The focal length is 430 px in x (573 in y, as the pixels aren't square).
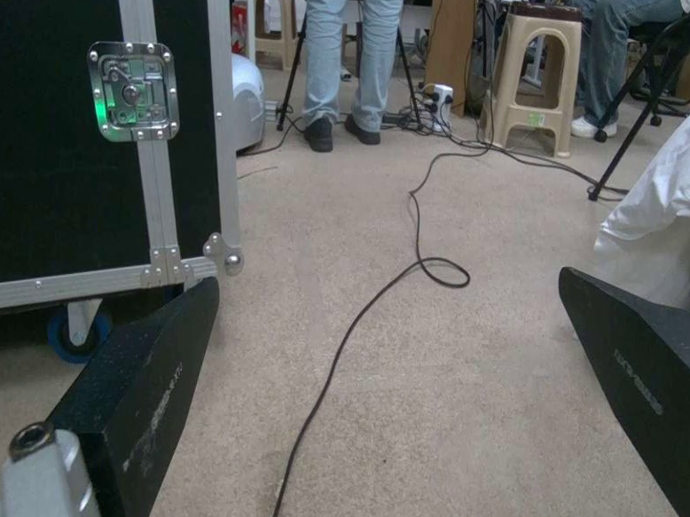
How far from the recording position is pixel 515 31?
160.2cm

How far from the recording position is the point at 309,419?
660 millimetres

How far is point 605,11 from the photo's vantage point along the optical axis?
1.793m

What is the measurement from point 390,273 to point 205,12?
1.874ft

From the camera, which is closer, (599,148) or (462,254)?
(462,254)

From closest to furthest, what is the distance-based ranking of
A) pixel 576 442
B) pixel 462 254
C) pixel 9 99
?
1. pixel 9 99
2. pixel 576 442
3. pixel 462 254

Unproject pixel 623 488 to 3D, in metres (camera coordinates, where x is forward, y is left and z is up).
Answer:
(0.603, -0.407, -0.251)

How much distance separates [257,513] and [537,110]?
5.115 feet

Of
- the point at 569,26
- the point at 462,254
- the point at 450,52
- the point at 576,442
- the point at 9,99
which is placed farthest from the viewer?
the point at 450,52

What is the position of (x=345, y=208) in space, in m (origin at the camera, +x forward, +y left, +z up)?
(1.220, -0.002, 0.103)

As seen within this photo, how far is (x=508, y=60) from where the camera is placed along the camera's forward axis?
164.7cm

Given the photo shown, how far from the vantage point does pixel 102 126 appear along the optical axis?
1.841 ft

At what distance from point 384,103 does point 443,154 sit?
0.267 metres

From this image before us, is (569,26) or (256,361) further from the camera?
(569,26)

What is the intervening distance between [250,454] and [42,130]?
0.413 m

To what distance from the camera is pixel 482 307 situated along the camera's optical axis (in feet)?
3.006

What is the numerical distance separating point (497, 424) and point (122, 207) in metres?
0.611

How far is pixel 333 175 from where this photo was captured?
139.5 centimetres

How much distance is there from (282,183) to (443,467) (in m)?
0.874

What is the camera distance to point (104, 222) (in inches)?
23.24

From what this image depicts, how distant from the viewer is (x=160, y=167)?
1.948 ft

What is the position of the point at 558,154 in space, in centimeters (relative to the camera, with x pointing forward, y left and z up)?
(169.7, -84.8, 30.8)

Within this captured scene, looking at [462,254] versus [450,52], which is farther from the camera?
[450,52]
